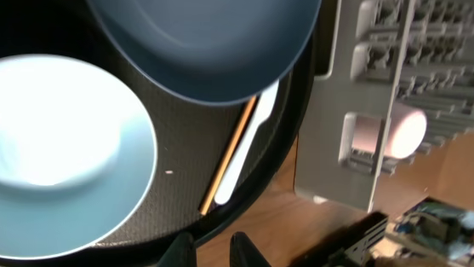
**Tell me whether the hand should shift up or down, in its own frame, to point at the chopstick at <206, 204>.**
Down

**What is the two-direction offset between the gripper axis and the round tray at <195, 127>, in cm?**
1.6 centimetres left / 2.4 centimetres down

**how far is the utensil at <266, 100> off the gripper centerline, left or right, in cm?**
5.7 centimetres right

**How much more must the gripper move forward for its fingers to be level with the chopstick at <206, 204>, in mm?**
Approximately 159 millimetres

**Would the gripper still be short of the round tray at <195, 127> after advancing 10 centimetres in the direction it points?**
Yes

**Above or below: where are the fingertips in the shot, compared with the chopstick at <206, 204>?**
Below

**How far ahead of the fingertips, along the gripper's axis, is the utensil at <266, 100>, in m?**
Approximately 0.214 metres

